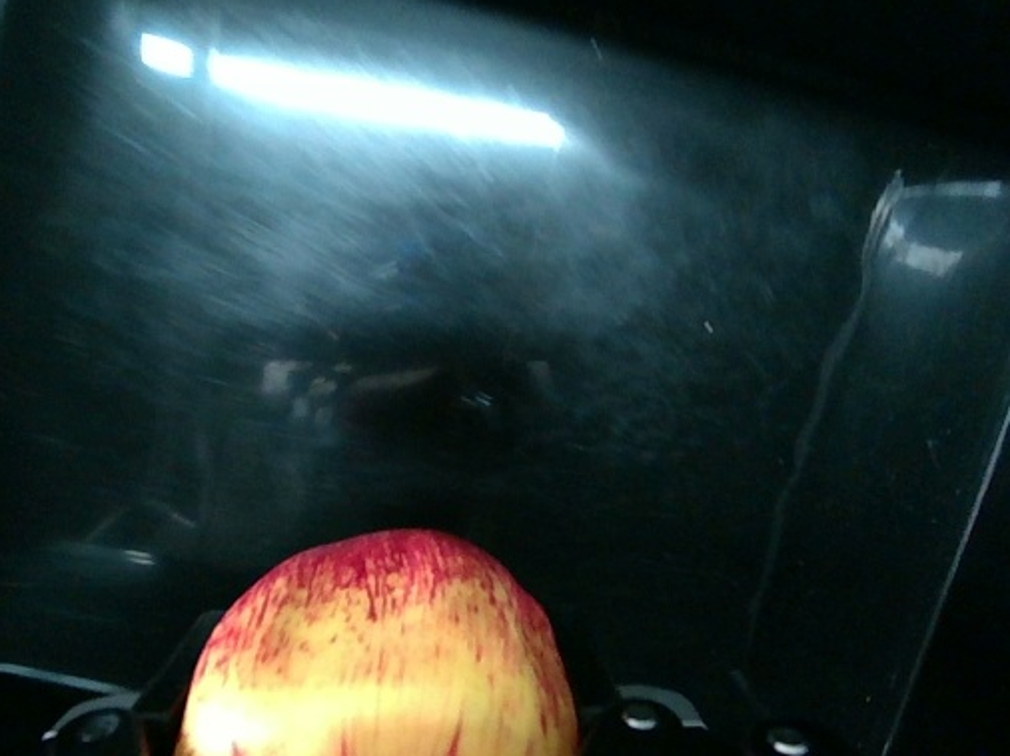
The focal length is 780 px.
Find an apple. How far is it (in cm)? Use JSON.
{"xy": [382, 683], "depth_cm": 10.8}
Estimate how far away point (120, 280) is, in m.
0.210
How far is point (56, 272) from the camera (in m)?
0.209
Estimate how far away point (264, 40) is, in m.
0.201
